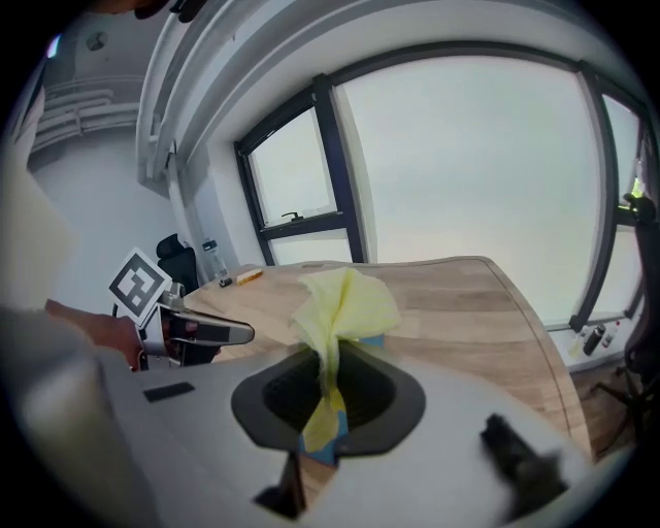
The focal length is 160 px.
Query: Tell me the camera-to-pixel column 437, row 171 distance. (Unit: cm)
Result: 61.8
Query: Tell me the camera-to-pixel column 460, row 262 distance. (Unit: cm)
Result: 41.3
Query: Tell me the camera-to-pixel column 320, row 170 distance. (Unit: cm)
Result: 90.4
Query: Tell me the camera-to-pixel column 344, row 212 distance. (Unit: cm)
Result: 84.9
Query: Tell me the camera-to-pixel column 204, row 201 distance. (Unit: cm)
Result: 115.3
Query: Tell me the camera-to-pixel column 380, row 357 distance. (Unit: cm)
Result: 7.4
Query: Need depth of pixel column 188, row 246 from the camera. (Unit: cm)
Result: 113.9
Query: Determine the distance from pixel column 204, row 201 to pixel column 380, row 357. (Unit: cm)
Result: 174.2
